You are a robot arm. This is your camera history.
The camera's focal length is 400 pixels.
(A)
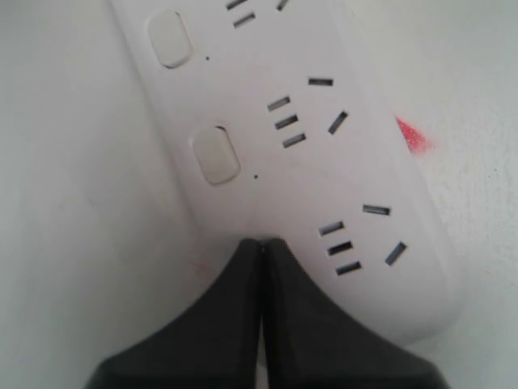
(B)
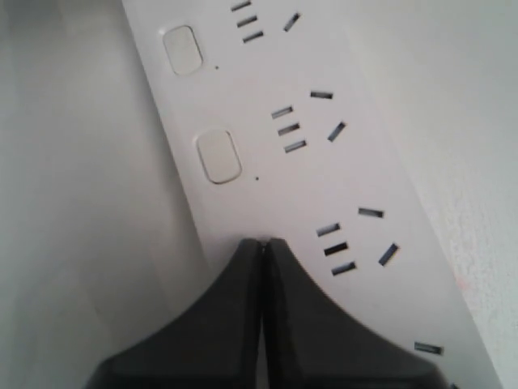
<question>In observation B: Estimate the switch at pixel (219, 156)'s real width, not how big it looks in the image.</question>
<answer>approximately 0.5 inches</answer>
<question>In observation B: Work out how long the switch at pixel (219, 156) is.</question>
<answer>approximately 0.7 inches</answer>
